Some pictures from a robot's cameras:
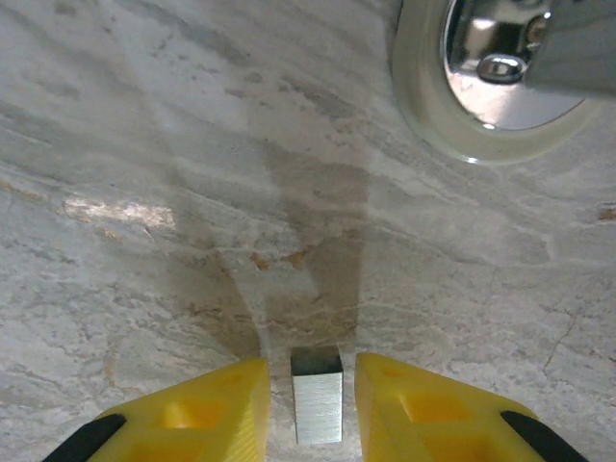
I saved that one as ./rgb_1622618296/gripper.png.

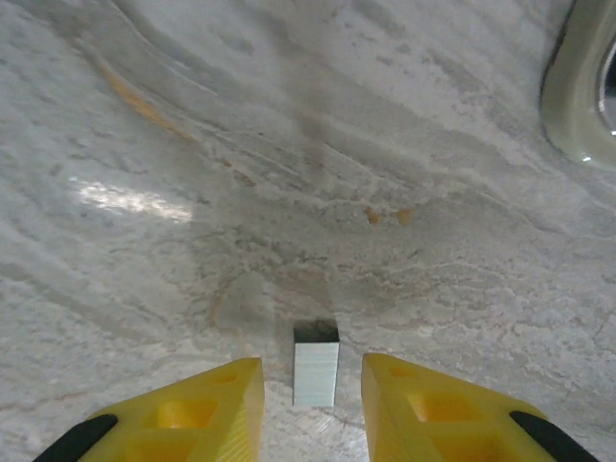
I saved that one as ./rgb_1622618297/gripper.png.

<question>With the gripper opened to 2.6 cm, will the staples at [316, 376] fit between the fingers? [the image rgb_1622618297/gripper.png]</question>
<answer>yes</answer>
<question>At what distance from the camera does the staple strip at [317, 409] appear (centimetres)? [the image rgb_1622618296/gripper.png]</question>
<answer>9.6</answer>
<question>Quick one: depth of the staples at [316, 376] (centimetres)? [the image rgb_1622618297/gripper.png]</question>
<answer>11.3</answer>
